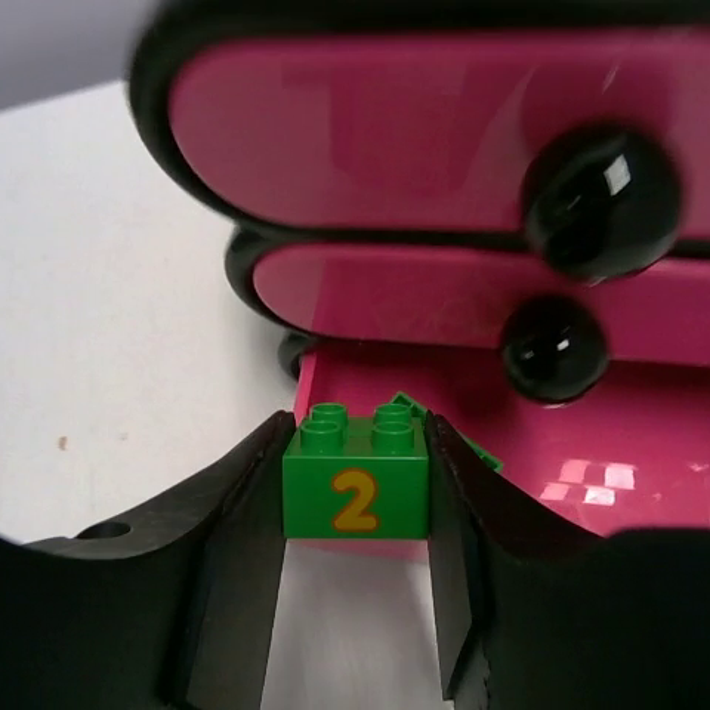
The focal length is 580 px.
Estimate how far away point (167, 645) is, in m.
0.061
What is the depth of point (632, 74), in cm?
10.2
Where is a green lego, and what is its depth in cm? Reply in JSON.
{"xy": [352, 469], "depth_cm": 12.0}
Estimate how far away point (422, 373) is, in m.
0.249
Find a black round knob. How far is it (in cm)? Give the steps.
Pixel: (602, 188)
Edge pixels: (524, 203), (681, 203)
Span in pixels = 681 - 524 = 157 px
Real span ~ 2.8 cm
Depth = focal length * real span / span in pixels = 580 * 2.8 / 157 = 10.3 cm
